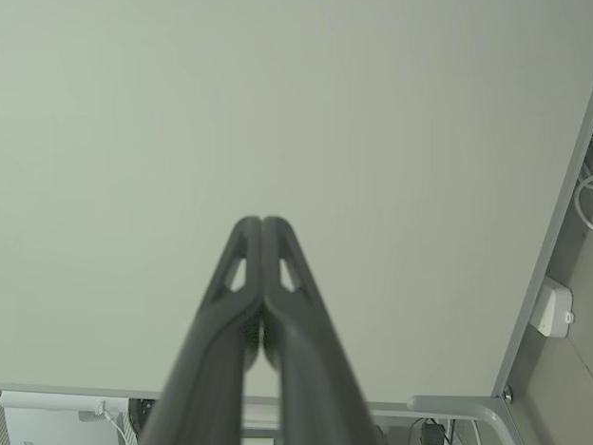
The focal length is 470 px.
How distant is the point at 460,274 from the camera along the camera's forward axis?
0.831 meters

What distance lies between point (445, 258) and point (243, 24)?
504 millimetres

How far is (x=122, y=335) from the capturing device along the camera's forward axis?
0.891m

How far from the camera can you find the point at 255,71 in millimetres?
645

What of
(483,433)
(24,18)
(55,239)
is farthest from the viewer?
(483,433)

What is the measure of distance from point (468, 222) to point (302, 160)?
0.295 metres

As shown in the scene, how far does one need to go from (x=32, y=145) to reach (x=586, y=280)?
36.81 inches

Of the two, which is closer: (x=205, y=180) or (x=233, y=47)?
(x=233, y=47)

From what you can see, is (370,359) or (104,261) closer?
(104,261)

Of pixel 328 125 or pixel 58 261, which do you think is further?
pixel 58 261

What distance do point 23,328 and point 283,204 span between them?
1.910 feet

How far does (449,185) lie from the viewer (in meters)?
0.743

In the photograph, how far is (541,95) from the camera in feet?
2.212

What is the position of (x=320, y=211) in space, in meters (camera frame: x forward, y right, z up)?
(0.761, 0.040, 0.018)

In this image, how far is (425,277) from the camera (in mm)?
832

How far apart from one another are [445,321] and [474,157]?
0.329 m

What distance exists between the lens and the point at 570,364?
0.854m

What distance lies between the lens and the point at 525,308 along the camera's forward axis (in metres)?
0.873

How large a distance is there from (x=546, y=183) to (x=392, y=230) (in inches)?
9.81

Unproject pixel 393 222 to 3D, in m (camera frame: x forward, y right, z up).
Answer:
(0.776, 0.160, 0.000)

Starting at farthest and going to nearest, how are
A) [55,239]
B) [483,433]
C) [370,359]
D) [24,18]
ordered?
[483,433] > [370,359] > [55,239] > [24,18]

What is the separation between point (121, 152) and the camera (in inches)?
27.60

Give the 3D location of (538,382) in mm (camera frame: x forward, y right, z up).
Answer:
(960, 485, -321)
